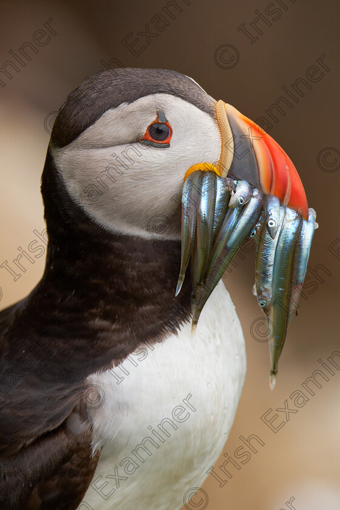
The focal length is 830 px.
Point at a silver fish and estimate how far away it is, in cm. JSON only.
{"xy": [282, 285], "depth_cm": 28.3}
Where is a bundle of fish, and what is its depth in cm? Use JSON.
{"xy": [231, 232], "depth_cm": 27.6}
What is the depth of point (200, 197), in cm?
27.2
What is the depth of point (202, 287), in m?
0.281
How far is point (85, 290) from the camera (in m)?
0.295
